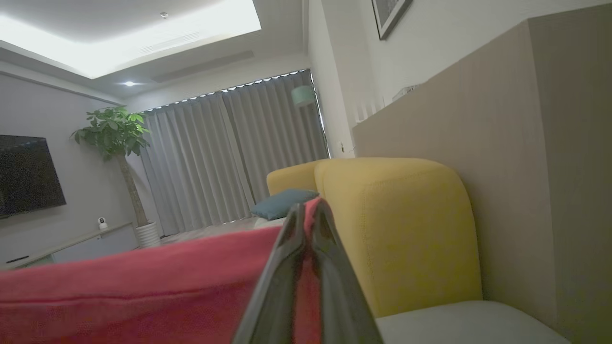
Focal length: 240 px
How far away does the spot at 276,56 sit from the point where this was shot in feet? 11.8
How far apart are the spot at 49,125 and the spot at 145,210 in real space, point to point in feet? 5.0
How far is the spot at 145,210 from me, looking through this camera in feet? 11.5
Determine whether the spot at 194,158 is located at a distance greater than 7 feet from the camera. Yes or no? Yes.
